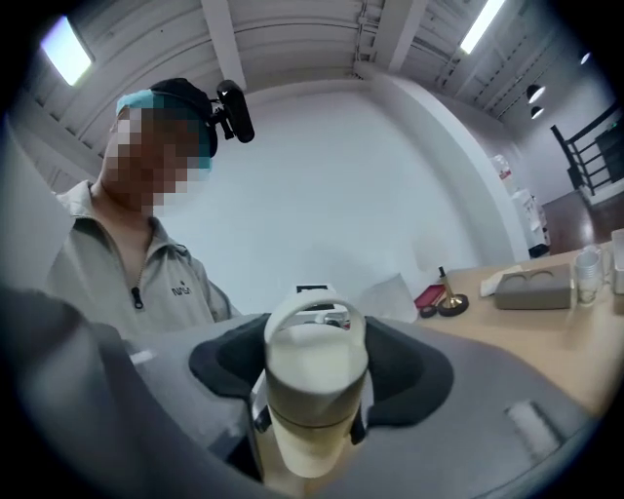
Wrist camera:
Q1. 3 centimeters — is the lid seen at x=315, y=365 closer than that to the camera?
[1] No
[2] Yes
A1. 1

Q2. Looking at this photo, what's the depth of the spot at pixel x=402, y=222?
[1] 76.7 centimeters
[2] 137.6 centimeters
A2. 1

Q3. What's the depth to the spot at pixel x=321, y=158?
[1] 81.5 centimeters
[2] 170.0 centimeters
A3. 1

Q4. What's the depth of the spot at pixel x=338, y=236 in this frame?
[1] 35.9 centimeters
[2] 72.2 centimeters
A4. 2

Q5. What's the depth of the spot at pixel x=445, y=305 in this frame?
[1] 18.6 centimeters
[2] 43.9 centimeters
[3] 12.1 centimeters
[4] 28.6 centimeters
A5. 2

Q6. depth check: the spot at pixel x=353, y=132 vs the spot at pixel x=433, y=290, which is farther
[1] the spot at pixel x=353, y=132
[2] the spot at pixel x=433, y=290
A6. 1

